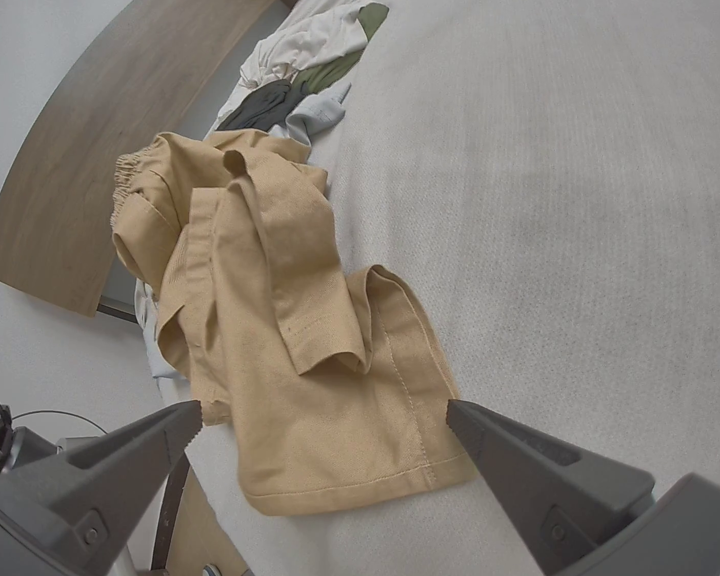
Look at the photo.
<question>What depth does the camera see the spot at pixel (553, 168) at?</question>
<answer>11.0 cm</answer>
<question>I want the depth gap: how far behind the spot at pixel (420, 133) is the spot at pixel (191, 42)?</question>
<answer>35.6 cm</answer>
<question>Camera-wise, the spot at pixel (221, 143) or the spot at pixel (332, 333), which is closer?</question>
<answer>the spot at pixel (332, 333)</answer>
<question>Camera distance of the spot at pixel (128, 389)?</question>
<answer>65.9 cm</answer>
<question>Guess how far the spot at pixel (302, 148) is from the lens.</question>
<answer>23.1 cm</answer>
